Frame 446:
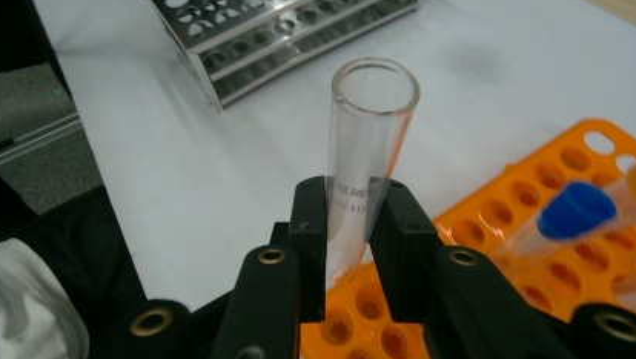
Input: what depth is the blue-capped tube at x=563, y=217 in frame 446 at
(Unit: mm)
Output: 113 millimetres
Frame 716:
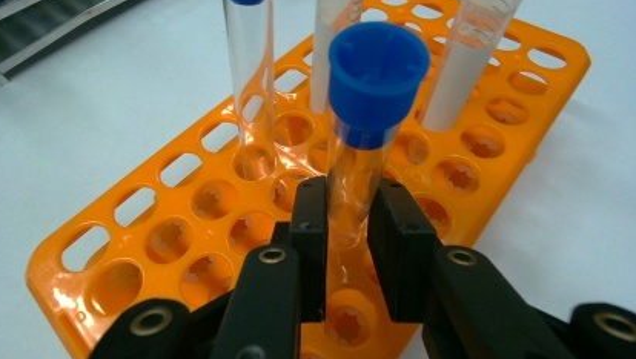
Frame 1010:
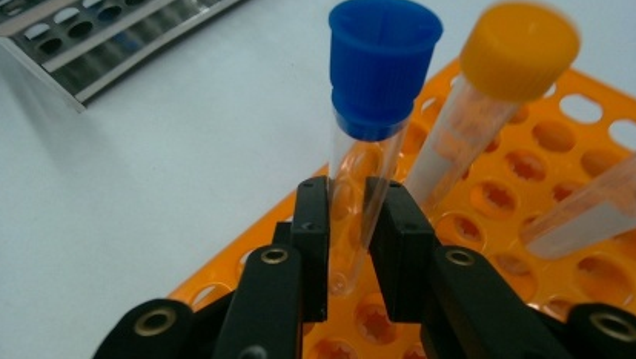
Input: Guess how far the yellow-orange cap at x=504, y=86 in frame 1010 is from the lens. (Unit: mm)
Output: 69 millimetres
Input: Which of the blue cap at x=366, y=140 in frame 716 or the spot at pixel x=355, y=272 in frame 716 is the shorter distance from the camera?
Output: the blue cap at x=366, y=140 in frame 716
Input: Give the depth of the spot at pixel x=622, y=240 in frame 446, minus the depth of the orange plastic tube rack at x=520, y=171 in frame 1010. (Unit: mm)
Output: 37 millimetres
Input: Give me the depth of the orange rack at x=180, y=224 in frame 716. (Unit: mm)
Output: 127 millimetres
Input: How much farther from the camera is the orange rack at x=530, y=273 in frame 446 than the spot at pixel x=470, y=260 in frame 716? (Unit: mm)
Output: 107 millimetres
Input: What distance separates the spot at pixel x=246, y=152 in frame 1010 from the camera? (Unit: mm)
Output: 220 millimetres
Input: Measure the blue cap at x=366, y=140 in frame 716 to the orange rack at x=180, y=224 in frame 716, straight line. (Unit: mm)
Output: 94 millimetres
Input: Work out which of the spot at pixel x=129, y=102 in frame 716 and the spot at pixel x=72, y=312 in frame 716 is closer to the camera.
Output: the spot at pixel x=72, y=312 in frame 716
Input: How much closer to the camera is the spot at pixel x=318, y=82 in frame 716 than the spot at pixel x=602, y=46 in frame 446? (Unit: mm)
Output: 192 millimetres
